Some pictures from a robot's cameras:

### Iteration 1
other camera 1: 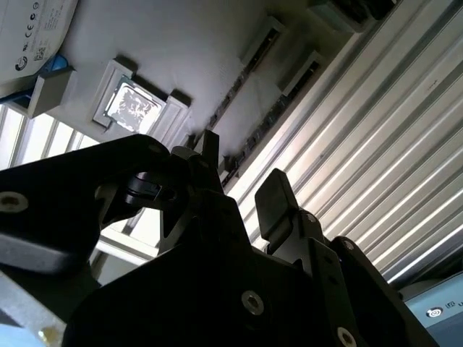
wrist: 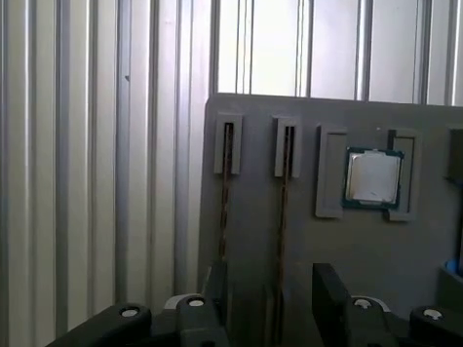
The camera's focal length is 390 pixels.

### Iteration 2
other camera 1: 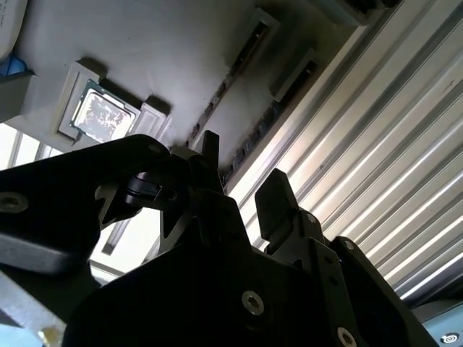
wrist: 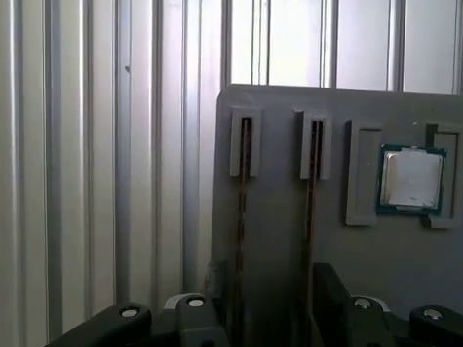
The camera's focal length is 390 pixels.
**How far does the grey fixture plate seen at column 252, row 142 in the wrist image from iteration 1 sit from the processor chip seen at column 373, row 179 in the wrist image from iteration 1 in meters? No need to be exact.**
approx 0.08 m

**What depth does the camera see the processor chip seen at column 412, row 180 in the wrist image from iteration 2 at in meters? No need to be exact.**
Roughly 0.20 m from the viewpoint.

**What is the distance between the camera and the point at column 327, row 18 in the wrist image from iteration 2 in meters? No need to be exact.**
Somewhere near 0.21 m.

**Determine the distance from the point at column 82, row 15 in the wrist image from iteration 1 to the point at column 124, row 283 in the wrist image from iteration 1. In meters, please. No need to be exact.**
The distance is about 0.18 m.

